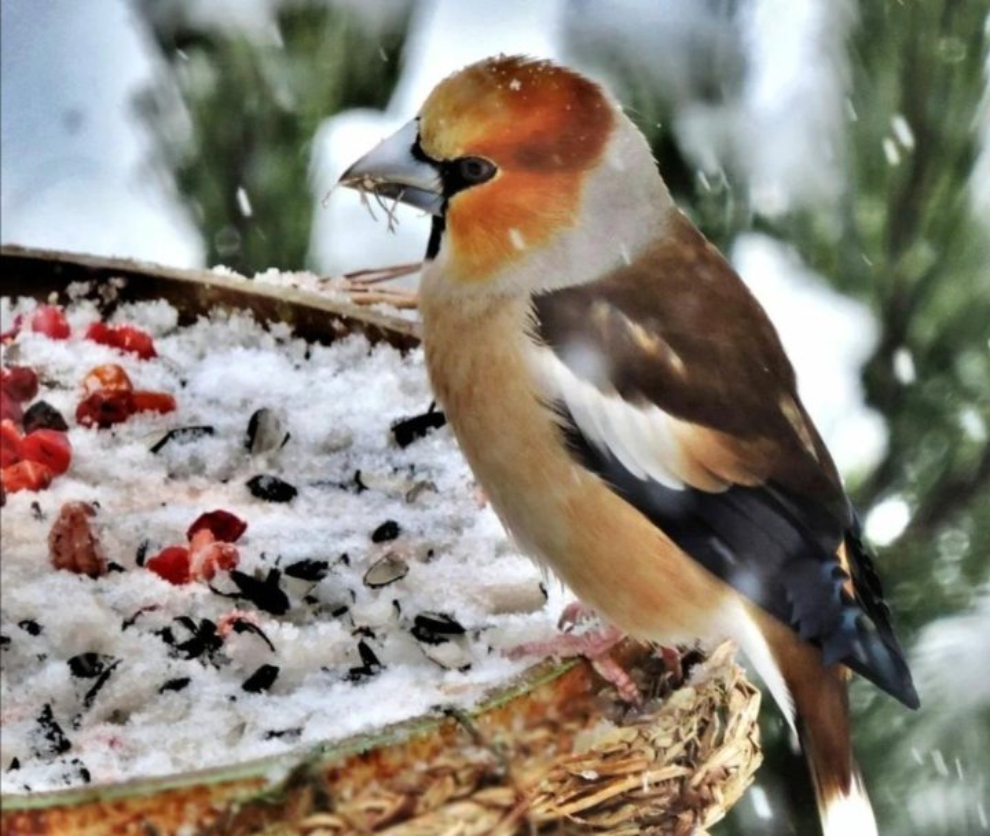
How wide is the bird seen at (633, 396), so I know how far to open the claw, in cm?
5.7

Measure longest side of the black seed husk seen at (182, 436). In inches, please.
0.5

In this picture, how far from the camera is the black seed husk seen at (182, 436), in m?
0.446

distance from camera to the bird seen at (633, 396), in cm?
39.2

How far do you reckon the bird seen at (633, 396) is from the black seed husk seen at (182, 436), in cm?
10.1

